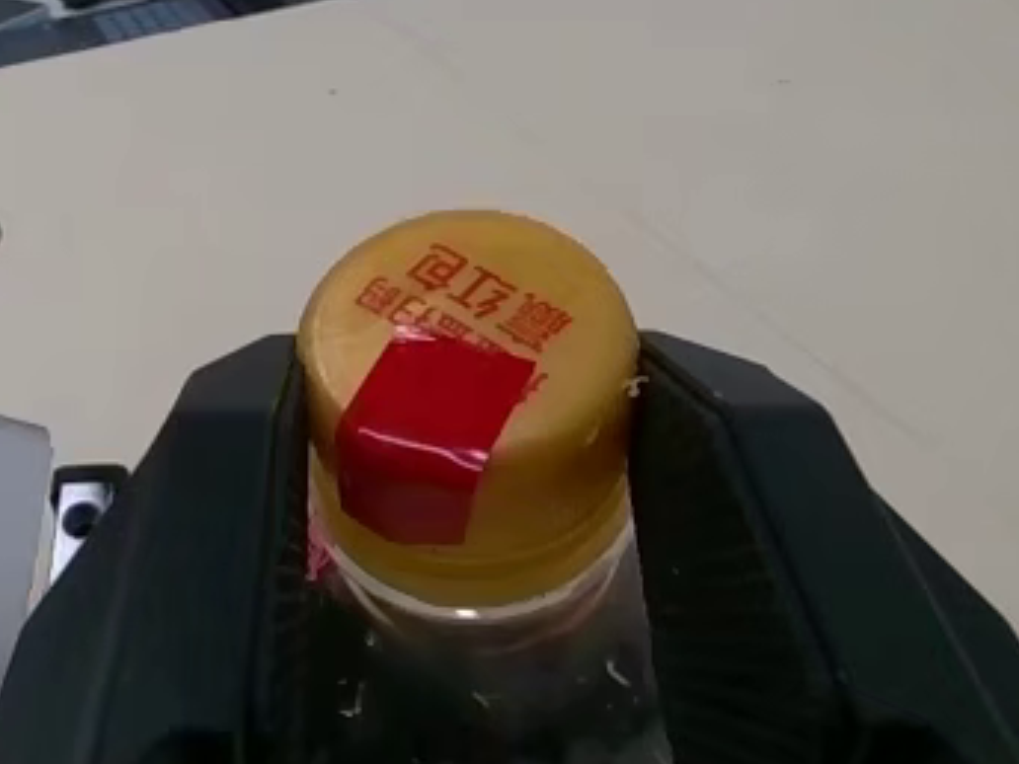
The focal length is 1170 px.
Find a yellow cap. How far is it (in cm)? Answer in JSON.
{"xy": [469, 365], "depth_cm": 8.9}
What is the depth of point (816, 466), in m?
0.073
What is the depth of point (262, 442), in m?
0.076
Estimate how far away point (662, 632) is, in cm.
8.6
